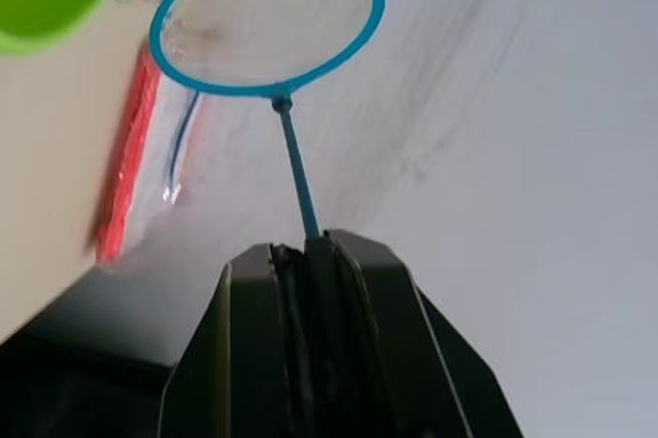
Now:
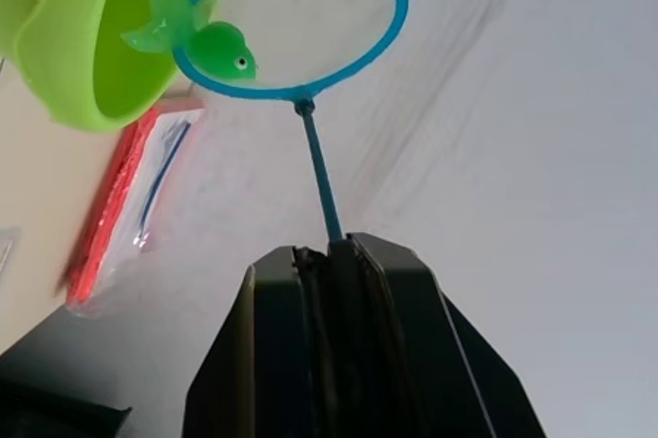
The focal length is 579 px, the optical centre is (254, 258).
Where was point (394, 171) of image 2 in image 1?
[434, 98]
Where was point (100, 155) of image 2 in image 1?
[104, 102]
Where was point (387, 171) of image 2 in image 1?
[426, 99]
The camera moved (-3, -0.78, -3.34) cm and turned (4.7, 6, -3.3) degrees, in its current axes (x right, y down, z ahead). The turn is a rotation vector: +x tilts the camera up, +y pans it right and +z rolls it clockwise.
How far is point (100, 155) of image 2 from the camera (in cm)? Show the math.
Same point in image 1: (104, 102)
Lens distortion: small
Without the rotation = (104, 102) rotated by (-4.7, -6, 3.3) degrees = (49, 138)
Shift in x = 49 - 100 = -51 px
Pixels from centre = 49 - 254 = -205 px
Depth = (focal length * move right - pixels from centre * move ahead) / shift = (579 * (-3) - (-205) * (-3.34)) / (-51) = (-1737 - 684.7) / (-51) = -2421.7 / (-51) = 47.5 cm
